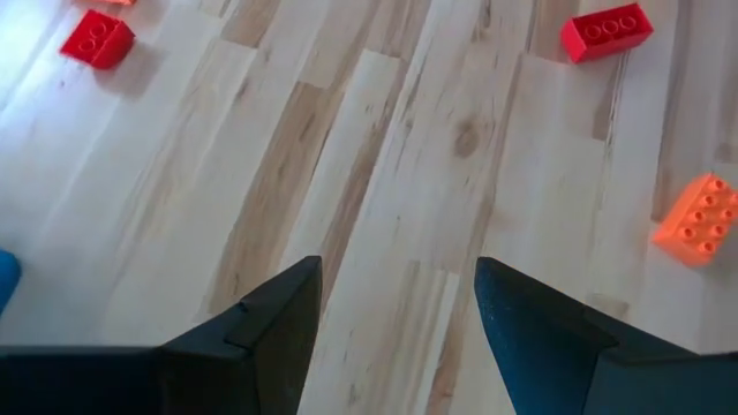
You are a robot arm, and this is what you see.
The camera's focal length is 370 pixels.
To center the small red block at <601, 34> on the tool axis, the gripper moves 18 cm to the right and 9 cm up.
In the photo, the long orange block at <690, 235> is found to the right of the gripper.
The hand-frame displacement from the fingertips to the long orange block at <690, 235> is 22 cm to the right, 5 cm down and 15 cm forward.
